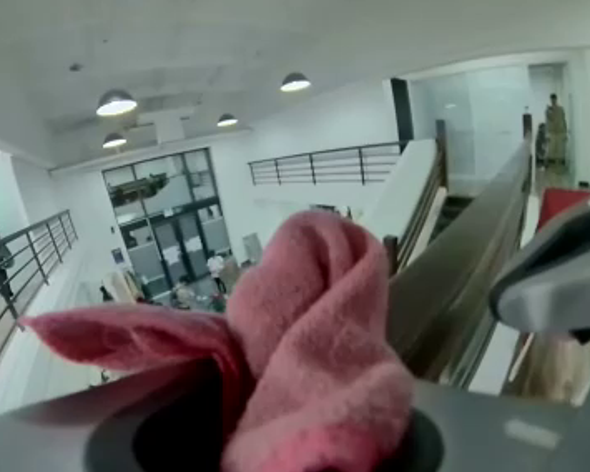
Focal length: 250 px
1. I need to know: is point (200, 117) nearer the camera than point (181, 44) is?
No.
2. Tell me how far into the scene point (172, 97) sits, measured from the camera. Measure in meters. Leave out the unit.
5.43
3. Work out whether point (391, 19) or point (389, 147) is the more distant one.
point (389, 147)
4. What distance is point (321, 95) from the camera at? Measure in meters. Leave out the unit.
5.35
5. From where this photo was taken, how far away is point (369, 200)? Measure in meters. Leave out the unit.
5.31
